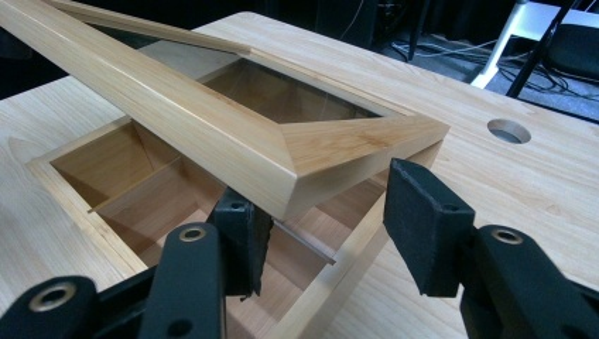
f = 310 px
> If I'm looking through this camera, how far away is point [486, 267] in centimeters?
6.1
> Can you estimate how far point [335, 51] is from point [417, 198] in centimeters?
49.6
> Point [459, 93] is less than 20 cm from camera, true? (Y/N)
N.
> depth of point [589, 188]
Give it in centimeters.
31.5
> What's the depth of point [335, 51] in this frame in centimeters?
52.8
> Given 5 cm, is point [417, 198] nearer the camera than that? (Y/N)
N.
